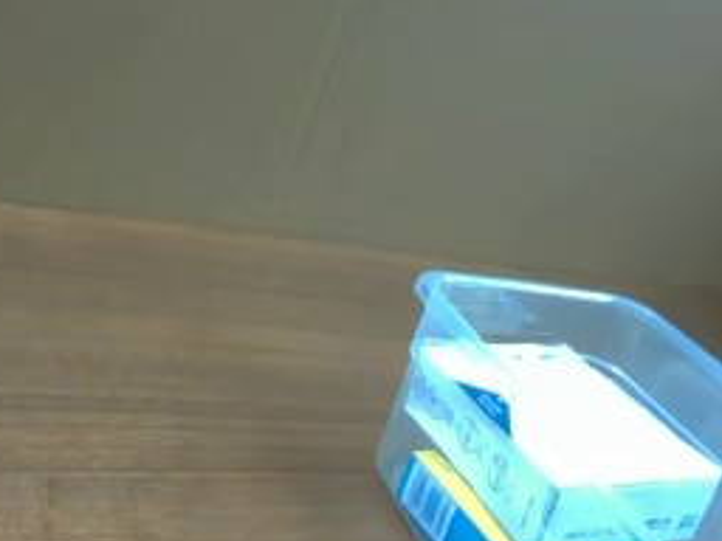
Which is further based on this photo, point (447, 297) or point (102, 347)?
point (102, 347)

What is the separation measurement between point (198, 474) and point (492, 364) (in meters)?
0.13

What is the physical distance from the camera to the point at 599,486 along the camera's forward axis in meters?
0.36

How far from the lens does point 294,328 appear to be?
1.815 feet

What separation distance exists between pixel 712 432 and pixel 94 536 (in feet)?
0.88

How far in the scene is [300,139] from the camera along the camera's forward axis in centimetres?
65.0

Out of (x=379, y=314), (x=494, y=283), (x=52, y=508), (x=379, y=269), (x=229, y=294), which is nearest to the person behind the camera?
(x=52, y=508)

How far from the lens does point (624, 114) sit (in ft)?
2.44

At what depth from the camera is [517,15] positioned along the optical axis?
667 mm

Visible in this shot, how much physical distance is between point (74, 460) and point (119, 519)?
0.04m

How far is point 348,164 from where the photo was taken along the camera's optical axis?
674 mm

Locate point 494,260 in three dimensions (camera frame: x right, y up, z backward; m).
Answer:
(0.102, 0.007, -0.767)

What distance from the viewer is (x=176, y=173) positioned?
0.62 meters

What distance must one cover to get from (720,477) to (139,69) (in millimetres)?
402

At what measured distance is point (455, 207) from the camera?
2.390 ft

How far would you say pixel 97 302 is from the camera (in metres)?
0.51

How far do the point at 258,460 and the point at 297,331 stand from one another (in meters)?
0.14

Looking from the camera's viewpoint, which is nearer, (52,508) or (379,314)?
(52,508)

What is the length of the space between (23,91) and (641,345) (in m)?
0.39

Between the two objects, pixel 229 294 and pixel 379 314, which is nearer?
pixel 229 294

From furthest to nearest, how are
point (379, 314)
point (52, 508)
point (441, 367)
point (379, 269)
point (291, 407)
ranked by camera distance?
point (379, 269), point (379, 314), point (291, 407), point (441, 367), point (52, 508)

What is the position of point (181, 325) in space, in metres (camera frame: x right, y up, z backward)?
(-0.102, -0.031, -0.512)

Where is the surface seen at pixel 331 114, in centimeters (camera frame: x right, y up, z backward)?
(-2.3, 10.8, -64.9)
